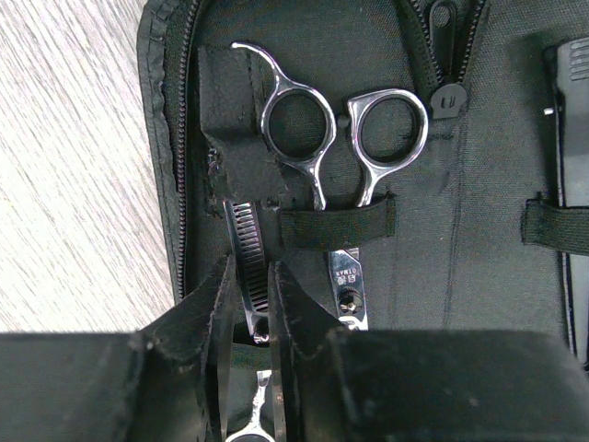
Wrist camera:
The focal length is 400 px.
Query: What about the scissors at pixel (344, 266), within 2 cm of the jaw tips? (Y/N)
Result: N
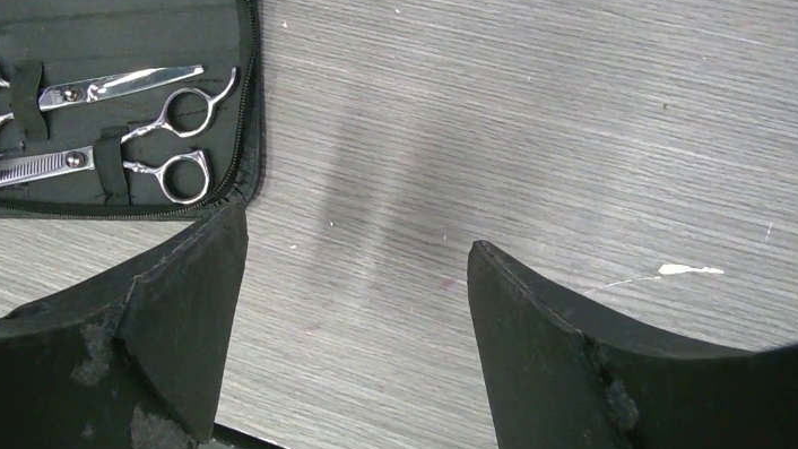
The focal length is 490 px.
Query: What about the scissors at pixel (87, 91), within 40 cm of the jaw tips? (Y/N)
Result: Y
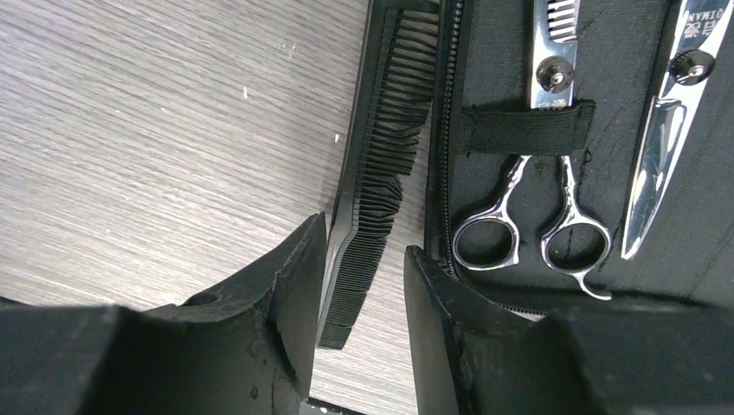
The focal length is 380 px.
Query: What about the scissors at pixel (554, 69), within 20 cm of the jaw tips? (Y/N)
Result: Y
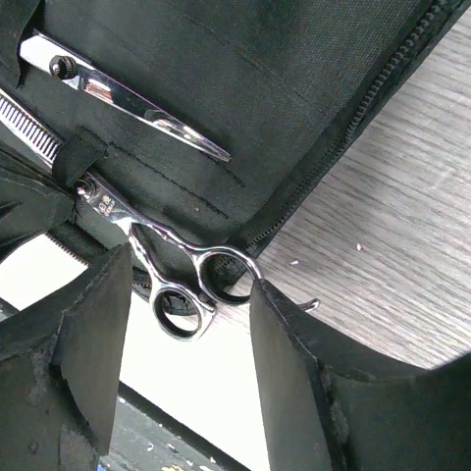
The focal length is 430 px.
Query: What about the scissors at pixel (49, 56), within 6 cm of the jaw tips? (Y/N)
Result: N
